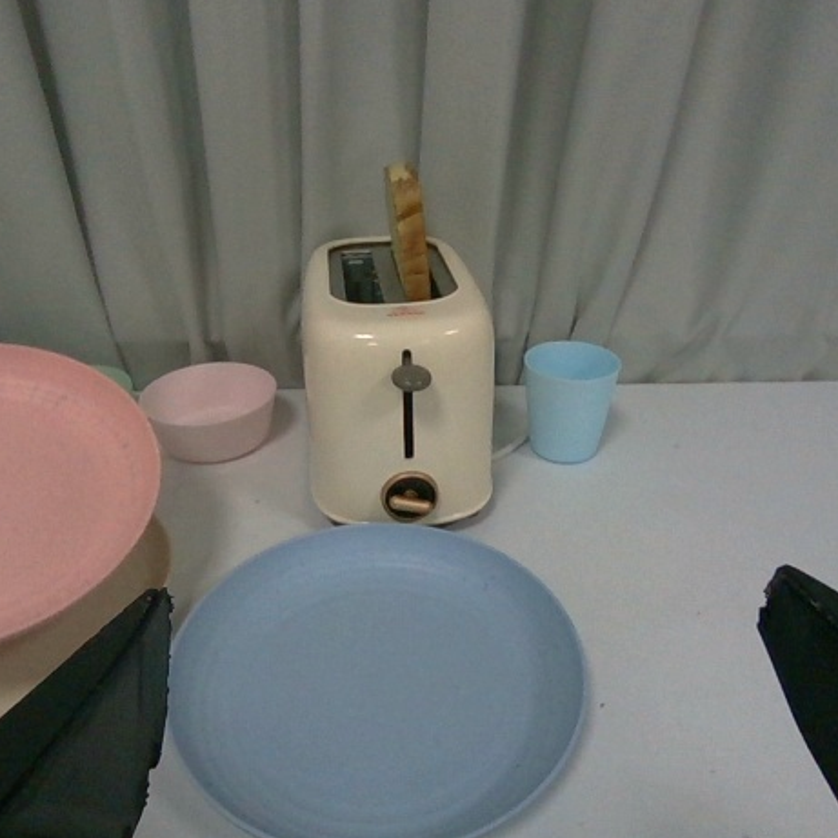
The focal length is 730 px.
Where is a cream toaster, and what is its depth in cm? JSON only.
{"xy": [400, 371], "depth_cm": 44.4}
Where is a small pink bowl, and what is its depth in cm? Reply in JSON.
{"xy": [209, 429], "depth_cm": 59.0}
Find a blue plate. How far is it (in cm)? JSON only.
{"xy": [375, 698], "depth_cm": 39.7}
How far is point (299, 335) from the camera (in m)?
0.680
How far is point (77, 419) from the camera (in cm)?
47.5
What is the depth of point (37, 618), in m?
0.370
